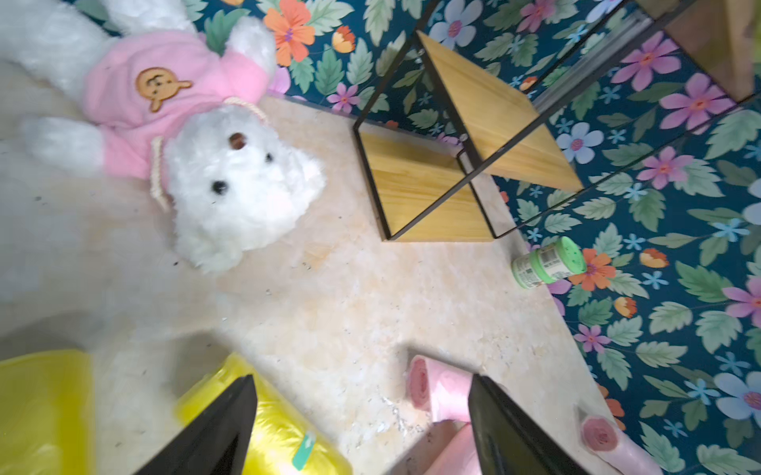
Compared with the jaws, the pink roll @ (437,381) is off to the right.
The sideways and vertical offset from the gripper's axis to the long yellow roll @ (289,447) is 5.7 centimeters left and 12.5 centimeters down.
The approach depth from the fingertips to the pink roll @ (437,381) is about 13.0 centimeters.
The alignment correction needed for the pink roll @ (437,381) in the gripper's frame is 7.5 centimeters right and 17.1 centimeters down.
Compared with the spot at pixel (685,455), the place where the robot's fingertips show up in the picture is higher.
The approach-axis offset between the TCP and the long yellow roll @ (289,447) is 4.6 centimeters.
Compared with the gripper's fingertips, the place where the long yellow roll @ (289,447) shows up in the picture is lower.
